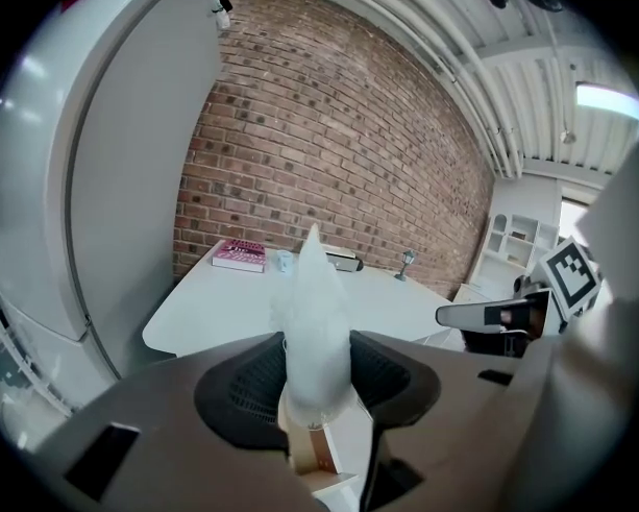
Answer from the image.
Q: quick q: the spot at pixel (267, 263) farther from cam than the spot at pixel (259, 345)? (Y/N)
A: Y
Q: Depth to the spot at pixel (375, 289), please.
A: About 63.2 cm
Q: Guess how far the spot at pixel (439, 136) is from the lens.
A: About 93.8 cm
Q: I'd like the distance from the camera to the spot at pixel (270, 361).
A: About 6.7 cm
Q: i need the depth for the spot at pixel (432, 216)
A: About 116.1 cm
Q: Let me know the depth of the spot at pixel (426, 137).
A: About 89.6 cm
